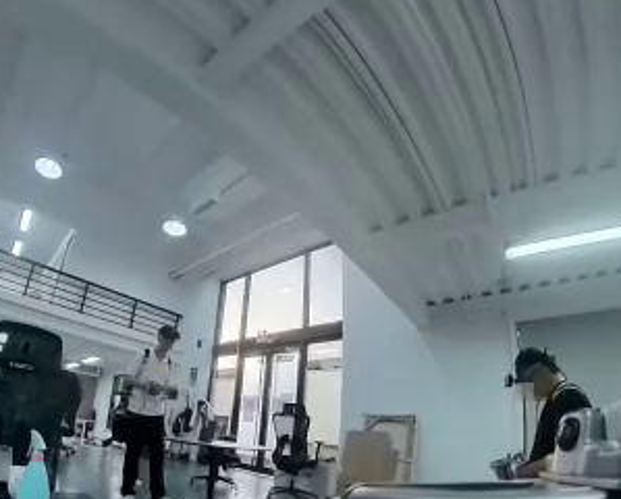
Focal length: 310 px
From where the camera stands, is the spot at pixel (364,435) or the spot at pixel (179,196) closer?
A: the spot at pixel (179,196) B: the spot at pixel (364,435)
B: the spot at pixel (364,435)
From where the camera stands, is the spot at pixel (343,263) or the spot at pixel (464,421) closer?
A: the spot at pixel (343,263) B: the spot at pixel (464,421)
B: the spot at pixel (464,421)
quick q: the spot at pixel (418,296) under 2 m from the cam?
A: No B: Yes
A: No
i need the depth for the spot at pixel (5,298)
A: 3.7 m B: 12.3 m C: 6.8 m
A: 3.7 m
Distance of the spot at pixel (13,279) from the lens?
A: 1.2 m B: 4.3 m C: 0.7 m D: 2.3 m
B: 4.3 m
